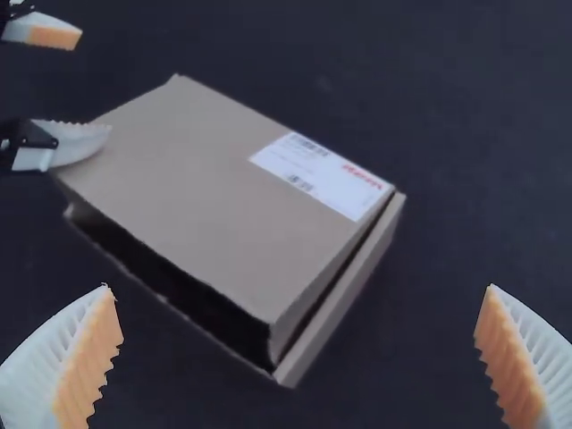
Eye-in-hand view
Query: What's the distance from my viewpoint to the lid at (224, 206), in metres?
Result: 0.255
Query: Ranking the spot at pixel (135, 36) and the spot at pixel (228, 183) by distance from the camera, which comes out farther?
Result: spot at pixel (135, 36)
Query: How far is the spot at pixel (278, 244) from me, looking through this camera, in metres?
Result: 0.241
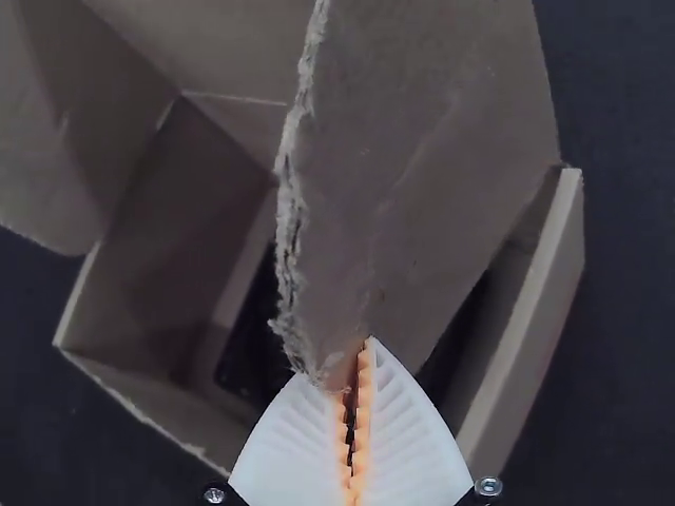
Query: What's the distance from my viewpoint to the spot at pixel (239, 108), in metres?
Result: 0.231
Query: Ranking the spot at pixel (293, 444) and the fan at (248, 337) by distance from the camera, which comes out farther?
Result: fan at (248, 337)
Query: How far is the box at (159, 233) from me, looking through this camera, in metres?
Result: 0.252
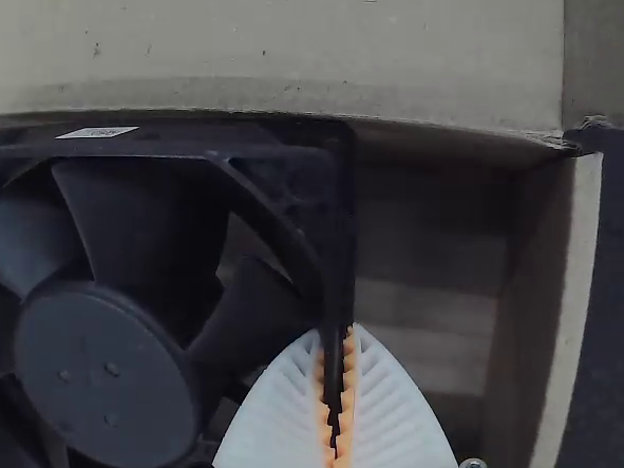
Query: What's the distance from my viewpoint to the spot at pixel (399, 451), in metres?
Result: 0.109
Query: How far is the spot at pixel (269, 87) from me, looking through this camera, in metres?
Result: 0.202
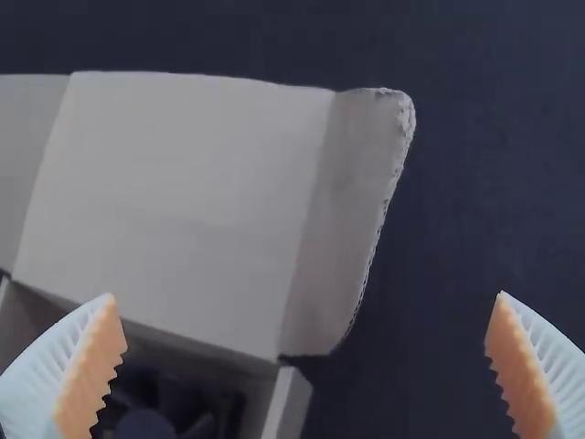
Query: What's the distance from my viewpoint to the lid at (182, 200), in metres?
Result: 0.235
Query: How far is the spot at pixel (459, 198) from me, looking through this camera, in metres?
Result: 0.333
